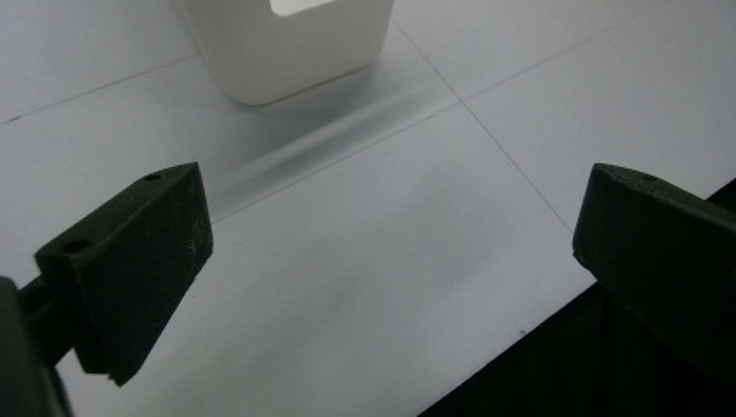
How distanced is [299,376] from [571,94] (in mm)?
200

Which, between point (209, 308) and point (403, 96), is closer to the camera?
point (209, 308)

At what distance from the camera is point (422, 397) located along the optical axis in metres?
0.141

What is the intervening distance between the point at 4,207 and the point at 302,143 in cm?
12.7

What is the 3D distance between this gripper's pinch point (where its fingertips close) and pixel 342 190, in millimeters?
68

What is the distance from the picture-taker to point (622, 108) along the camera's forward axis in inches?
8.22

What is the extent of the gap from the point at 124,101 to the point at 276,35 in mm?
91

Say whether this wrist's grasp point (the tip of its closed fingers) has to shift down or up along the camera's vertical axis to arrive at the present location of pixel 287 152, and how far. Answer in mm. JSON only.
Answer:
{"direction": "up", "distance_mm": 22}

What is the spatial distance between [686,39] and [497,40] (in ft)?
0.412

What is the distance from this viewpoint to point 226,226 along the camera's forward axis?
6.35 inches

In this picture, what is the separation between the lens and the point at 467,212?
17.4cm

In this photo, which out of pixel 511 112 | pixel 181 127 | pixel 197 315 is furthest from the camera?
pixel 511 112

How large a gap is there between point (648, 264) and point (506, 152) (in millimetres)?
128

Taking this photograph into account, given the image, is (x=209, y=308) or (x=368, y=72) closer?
(x=209, y=308)

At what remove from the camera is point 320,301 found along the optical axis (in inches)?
5.97

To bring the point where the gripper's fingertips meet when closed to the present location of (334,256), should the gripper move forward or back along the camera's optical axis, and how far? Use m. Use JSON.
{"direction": "forward", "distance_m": 0.052}

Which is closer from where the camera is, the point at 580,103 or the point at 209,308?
the point at 209,308

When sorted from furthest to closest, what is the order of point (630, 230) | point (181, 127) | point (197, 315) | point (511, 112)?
point (511, 112)
point (181, 127)
point (197, 315)
point (630, 230)

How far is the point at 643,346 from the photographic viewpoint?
0.154 m

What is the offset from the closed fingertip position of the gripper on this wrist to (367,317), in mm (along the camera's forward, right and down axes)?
(43, -5, 48)

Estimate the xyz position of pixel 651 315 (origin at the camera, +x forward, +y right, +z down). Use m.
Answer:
(0.070, 0.053, 0.020)

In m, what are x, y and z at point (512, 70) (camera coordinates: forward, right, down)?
(0.213, 0.082, -0.079)

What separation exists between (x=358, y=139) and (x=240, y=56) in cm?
6.4

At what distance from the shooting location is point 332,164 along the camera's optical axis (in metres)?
0.178

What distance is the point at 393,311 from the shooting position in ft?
0.501

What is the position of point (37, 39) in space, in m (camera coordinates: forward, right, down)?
(0.194, -0.171, -0.088)

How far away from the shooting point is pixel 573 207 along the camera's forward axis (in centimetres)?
18.0
